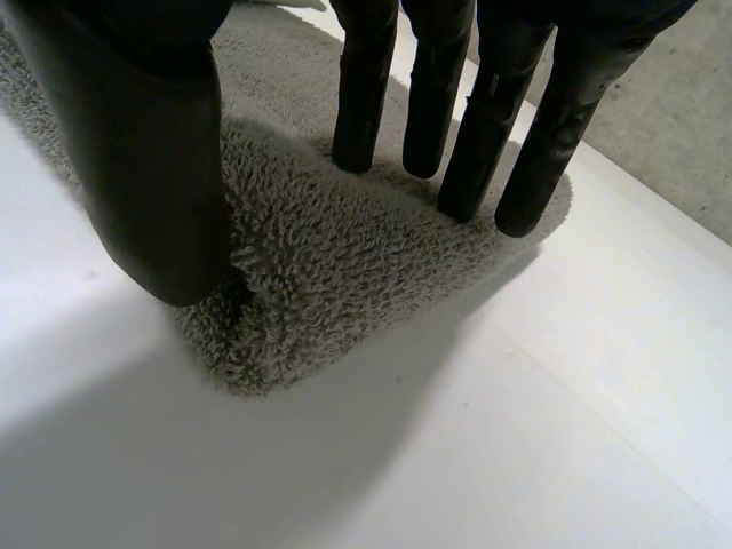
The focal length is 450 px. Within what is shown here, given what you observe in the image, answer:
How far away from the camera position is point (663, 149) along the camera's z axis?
58.8cm

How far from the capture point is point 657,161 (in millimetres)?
596

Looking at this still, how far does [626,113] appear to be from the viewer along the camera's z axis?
1.962ft

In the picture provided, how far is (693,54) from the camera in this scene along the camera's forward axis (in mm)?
541

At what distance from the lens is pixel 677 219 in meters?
0.55

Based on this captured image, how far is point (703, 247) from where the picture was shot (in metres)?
0.51

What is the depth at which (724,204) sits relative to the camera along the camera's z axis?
57.1cm

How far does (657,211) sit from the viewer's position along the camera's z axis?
532mm
